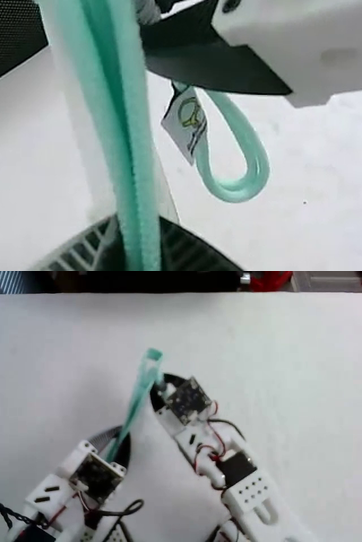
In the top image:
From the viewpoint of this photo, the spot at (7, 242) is 32.7 centimeters away.
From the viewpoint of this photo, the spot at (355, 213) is 28.4 centimeters away.
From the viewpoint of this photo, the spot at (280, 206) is 29.7 centimeters away.
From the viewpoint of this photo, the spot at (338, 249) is 27.5 centimeters away.
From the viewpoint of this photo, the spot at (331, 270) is 26.9 centimeters away.
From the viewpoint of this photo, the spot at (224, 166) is 32.9 centimeters away.
